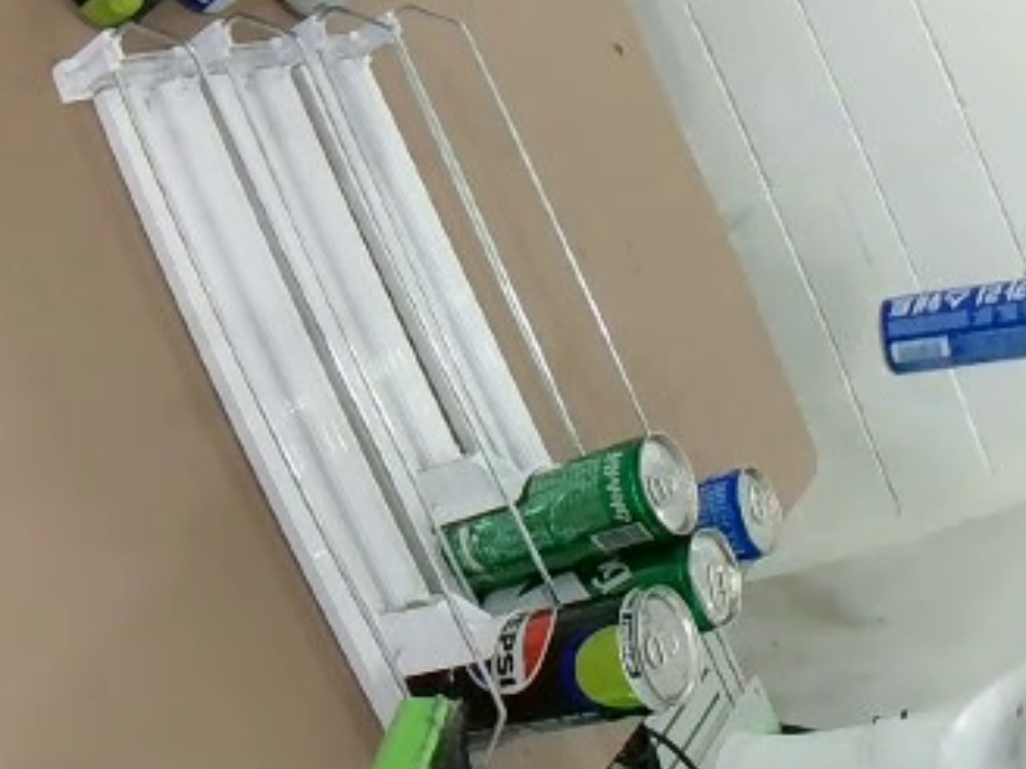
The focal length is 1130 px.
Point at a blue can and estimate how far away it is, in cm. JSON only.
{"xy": [986, 320], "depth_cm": 67.9}
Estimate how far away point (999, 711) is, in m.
0.931
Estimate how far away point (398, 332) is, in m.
0.613
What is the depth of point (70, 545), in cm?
40.9
